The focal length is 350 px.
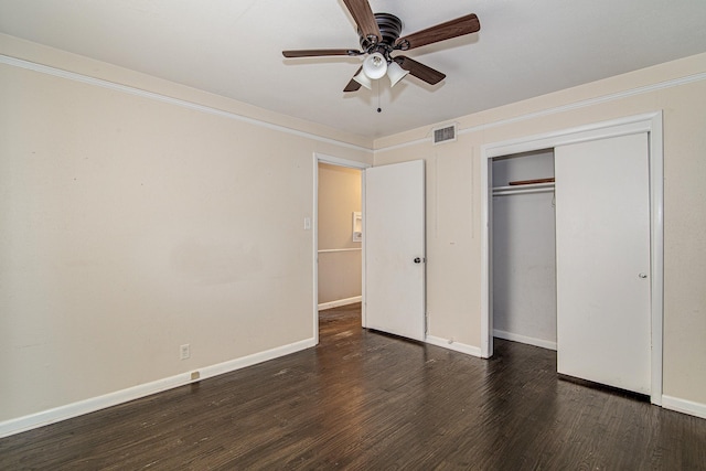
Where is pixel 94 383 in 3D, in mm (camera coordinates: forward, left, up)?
(2518, 1853, -1059)

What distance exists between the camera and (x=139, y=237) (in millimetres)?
2721

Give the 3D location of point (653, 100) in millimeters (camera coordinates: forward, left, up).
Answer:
(2639, -2257, 1011)

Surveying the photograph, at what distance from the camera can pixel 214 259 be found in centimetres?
314

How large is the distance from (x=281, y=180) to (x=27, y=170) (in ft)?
6.35

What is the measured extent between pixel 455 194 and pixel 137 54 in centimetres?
304

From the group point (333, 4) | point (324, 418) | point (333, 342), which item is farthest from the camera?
point (333, 342)

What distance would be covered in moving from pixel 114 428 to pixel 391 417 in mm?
1830

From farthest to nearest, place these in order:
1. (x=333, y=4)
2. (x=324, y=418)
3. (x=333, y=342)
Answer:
(x=333, y=342), (x=324, y=418), (x=333, y=4)

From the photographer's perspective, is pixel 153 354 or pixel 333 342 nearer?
pixel 153 354

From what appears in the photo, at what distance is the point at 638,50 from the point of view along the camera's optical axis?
2.38 meters

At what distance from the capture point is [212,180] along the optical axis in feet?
10.3

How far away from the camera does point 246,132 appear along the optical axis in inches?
132

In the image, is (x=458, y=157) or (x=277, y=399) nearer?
(x=277, y=399)

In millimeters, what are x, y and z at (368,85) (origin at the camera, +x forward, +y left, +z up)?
(2168, -99, 926)

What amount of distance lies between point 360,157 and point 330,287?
2351mm

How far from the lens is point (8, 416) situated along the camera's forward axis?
222 cm

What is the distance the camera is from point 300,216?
3803 millimetres

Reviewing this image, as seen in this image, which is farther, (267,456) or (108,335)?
(108,335)

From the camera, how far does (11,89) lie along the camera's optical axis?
223 cm

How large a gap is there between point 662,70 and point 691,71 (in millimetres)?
163

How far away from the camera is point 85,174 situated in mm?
2496

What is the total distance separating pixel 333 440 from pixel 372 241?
2.70 meters
